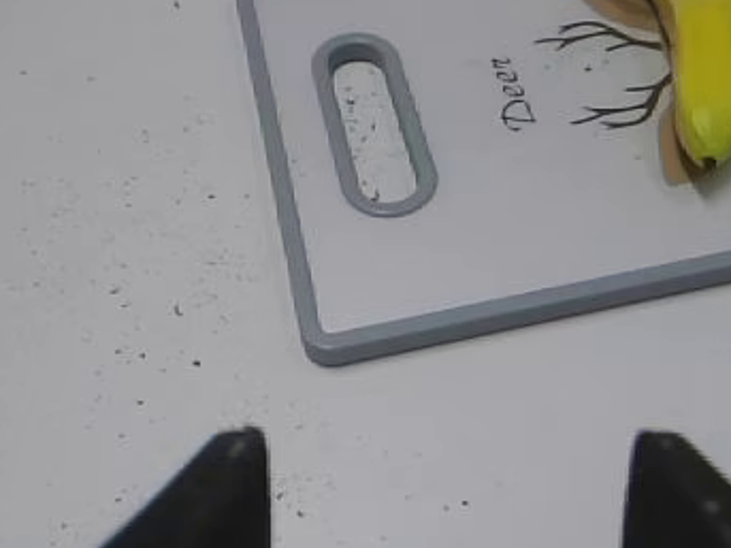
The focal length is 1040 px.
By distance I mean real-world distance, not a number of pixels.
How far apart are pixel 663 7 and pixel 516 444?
21.3 cm

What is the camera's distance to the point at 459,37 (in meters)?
0.48

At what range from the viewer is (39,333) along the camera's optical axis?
1.346ft

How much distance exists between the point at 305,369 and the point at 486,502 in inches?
3.31

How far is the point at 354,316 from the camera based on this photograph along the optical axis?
1.298 feet

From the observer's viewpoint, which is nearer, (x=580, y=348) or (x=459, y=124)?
(x=580, y=348)

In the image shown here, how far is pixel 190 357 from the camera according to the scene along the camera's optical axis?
15.70 inches

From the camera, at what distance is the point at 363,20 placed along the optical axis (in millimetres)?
497

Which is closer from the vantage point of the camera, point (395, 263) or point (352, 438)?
point (352, 438)

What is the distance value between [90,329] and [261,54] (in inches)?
6.23

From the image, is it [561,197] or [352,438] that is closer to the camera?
[352,438]

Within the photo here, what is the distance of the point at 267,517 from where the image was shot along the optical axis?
120mm

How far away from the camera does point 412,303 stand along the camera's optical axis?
39.7 cm

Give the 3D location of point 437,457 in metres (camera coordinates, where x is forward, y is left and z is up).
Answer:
(0.367, -0.025, -0.064)

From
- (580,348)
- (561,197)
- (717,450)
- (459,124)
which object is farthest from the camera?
(459,124)

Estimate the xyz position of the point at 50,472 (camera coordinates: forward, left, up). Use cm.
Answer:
(37.5, 10.9, -6.8)

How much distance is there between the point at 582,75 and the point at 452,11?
75 mm

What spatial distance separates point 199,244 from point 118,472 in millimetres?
100

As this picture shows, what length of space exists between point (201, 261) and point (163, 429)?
0.07 meters

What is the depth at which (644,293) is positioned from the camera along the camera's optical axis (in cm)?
39.3

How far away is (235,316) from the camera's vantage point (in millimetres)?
408

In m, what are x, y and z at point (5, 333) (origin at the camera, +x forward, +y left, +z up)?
(0.411, 0.137, -0.022)

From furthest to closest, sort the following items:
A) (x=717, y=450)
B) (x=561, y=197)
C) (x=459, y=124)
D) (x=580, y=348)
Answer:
(x=459, y=124), (x=561, y=197), (x=580, y=348), (x=717, y=450)
